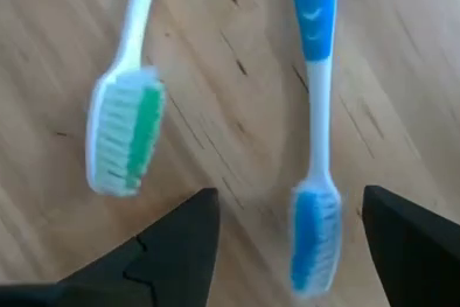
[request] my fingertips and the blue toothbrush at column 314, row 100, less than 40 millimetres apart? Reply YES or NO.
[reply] YES
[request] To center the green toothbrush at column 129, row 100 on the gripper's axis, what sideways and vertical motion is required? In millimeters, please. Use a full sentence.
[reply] The gripper is lined up with the green toothbrush at column 129, row 100 once it moves 43 millimetres to the left and 31 millimetres up.
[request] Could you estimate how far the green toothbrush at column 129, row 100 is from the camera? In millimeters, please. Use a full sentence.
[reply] The distance between the lens and the green toothbrush at column 129, row 100 is 92 millimetres.
